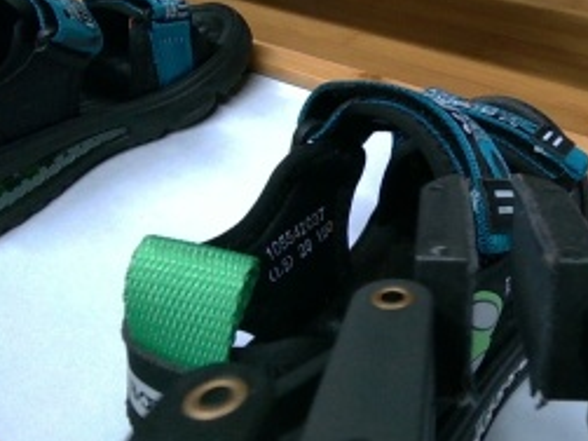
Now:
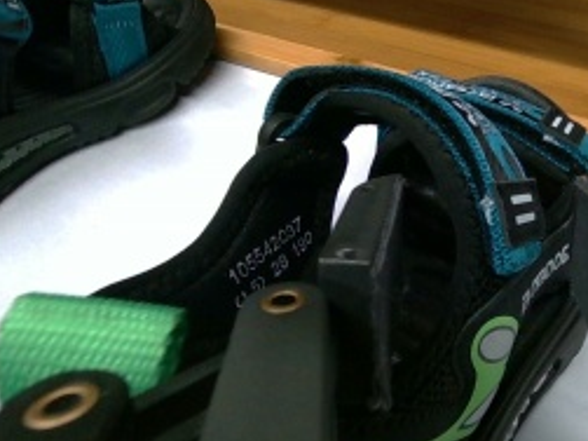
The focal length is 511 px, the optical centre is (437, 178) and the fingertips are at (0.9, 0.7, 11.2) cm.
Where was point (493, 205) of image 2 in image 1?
[479, 196]
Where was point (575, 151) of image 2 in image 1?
[561, 161]
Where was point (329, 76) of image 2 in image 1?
[352, 89]
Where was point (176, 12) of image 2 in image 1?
[218, 30]
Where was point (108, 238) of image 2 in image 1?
[154, 226]
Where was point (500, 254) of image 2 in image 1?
[483, 236]
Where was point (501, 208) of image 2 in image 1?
[486, 199]
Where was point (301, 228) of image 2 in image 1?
[324, 218]
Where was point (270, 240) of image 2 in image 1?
[299, 225]
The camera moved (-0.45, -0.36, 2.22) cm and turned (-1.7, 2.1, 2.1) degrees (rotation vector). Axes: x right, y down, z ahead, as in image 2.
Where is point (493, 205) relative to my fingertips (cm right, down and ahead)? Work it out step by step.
In image 1: (479, 196)
Lens distortion: small
Corrected for the turn = (479, 196) rotated by (1.7, -2.1, -2.1) degrees = (461, 180)
Parallax in x = 461 - 493 = -32 px
Pixels from centre = 461 - 437 = 24 px
Depth = (focal length * move right - pixels from centre * move ahead) / parallax = (511 * (-0.45) - 24 * 2.22) / (-32) = (-229.95 - 53.28) / (-32) = -283.23 / (-32) = 8.9 cm
Right of the camera = (x - centre x) * depth / focal length = (493 - 437) * 8.9 / 511 = 1.0 cm
Down from the camera = (y - centre y) * depth / focal length = (205 - 178) * 8.9 / 511 = 0.5 cm
Offset = (right, down, depth) - fingertips = (1.0, 0.5, 8.9) - (0.9, 0.7, 11.2) = (0.1, -0.2, -2.3) cm
If I closed now, would that point be between the fingertips? yes
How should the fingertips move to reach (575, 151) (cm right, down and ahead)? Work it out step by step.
In image 1: (561, 161)
Lens distortion: small
Corrected for the turn = (561, 161) rotated by (1.7, -2.1, -2.1) degrees = (541, 142)
Parallax in x = 541 - 575 = -34 px
Pixels from centre = 541 - 437 = 104 px
Depth = (focal length * move right - pixels from centre * move ahead) / parallax = (511 * (-0.45) - 104 * 2.22) / (-34) = (-229.95 - 230.88) / (-34) = -460.83 / (-34) = 13.6 cm
Right of the camera = (x - centre x) * depth / focal length = (575 - 437) * 13.6 / 511 = 3.7 cm
Down from the camera = (y - centre y) * depth / focal length = (151 - 178) * 13.6 / 511 = -0.7 cm
Offset = (right, down, depth) - fingertips = (3.7, -0.7, 13.6) - (0.9, 0.7, 11.2) = (2.8, -1.4, 2.4) cm
If I closed now, would that point be between the fingertips? no
